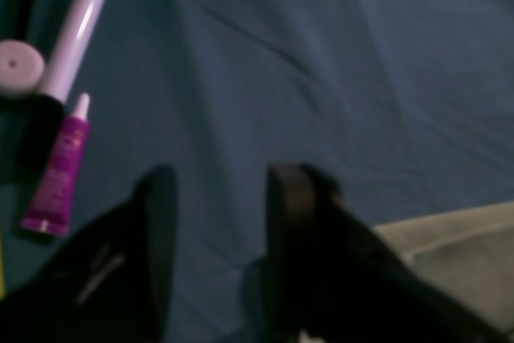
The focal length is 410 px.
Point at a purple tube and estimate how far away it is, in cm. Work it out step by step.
Position in the image: (49, 213)
Edge pixels: (43, 233), (68, 117)
Apparent size = √((68 - 43)² + (233 - 117)²) = 119 px
Physical size ≈ 6.8 cm
Depth = focal length × physical size / apparent size = 410 × 6.8 / 119 = 23.4 cm
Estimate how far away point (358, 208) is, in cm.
26.1
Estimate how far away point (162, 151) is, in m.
0.254
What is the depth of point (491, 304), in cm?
25.5
